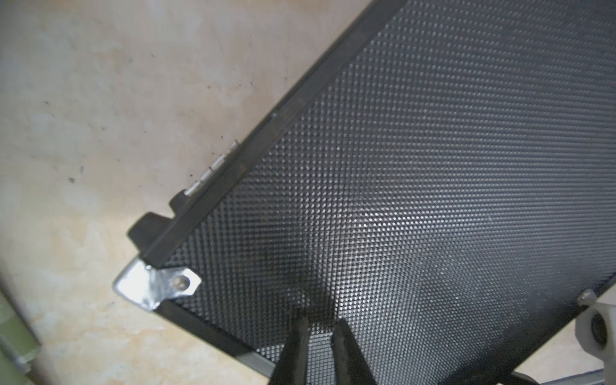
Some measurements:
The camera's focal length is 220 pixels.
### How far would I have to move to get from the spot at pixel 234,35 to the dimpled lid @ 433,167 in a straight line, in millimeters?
Best guess: 109 mm.

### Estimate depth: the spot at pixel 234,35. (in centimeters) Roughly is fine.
Around 11 cm.

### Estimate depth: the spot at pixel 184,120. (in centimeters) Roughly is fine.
The camera is 11 cm from the spot at pixel 184,120.

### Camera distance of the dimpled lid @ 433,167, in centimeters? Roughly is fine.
8 cm.

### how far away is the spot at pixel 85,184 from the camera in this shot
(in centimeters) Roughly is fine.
11 cm.

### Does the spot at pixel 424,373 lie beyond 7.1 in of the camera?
no

